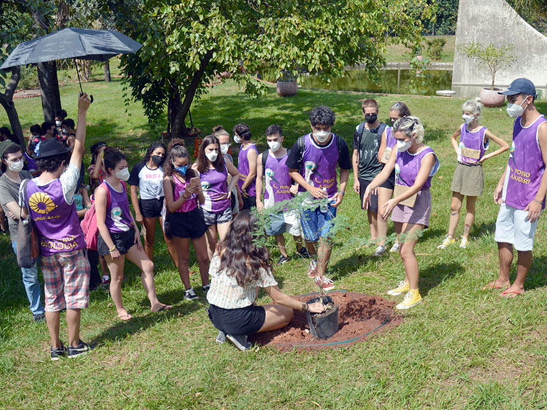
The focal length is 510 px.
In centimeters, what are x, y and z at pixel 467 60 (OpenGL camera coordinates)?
(912, 679, -2372)

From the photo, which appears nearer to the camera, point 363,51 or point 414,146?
point 414,146

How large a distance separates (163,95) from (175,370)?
35.6 ft

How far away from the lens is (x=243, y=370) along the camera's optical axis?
14.1 ft

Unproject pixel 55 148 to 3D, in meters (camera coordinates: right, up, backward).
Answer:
(-1.85, 0.48, -4.33)

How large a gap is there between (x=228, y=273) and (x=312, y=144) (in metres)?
1.96

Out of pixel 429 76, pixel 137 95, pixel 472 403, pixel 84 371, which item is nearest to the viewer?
pixel 472 403

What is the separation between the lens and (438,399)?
378cm

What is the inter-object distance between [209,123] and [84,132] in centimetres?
1152

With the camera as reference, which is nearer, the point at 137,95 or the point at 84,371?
the point at 84,371

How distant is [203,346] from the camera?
4.77 metres

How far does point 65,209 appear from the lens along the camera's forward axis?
446 cm

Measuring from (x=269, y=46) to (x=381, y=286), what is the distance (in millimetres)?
5973

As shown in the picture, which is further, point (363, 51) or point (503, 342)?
point (363, 51)

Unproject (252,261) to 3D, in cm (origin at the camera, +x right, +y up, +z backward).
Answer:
(-18, -48, -432)

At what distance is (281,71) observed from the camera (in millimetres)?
10389

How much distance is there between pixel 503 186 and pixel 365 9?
713 centimetres

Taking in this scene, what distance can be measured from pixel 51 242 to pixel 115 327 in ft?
4.35

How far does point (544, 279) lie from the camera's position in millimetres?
5305

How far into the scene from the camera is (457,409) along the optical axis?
3681mm

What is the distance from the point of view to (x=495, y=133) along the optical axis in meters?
13.5

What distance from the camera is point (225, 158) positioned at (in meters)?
6.61

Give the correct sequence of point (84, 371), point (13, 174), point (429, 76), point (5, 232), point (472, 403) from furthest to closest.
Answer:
point (429, 76) > point (5, 232) > point (13, 174) > point (84, 371) > point (472, 403)
